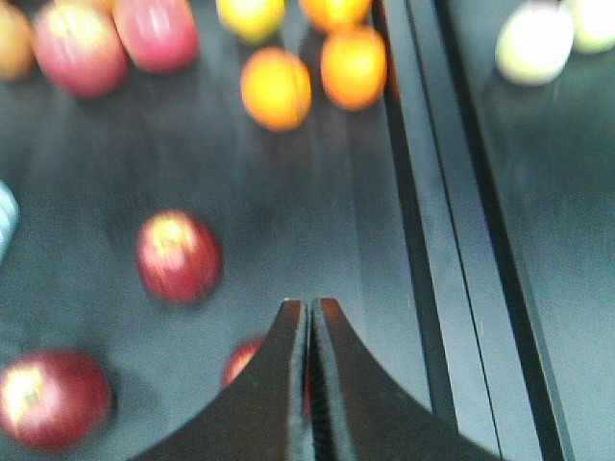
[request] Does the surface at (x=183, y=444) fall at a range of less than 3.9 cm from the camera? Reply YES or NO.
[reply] NO
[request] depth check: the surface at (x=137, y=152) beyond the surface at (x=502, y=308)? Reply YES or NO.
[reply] YES
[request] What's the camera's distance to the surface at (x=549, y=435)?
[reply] Roughly 37.2 cm
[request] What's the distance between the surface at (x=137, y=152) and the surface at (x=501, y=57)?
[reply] Roughly 41.8 cm
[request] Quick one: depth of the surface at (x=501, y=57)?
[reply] Roughly 53.9 cm
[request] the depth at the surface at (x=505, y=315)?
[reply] Roughly 37.0 cm
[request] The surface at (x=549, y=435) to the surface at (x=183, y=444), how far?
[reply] Roughly 39.6 cm
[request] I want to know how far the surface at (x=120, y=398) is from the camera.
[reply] Roughly 41.0 cm
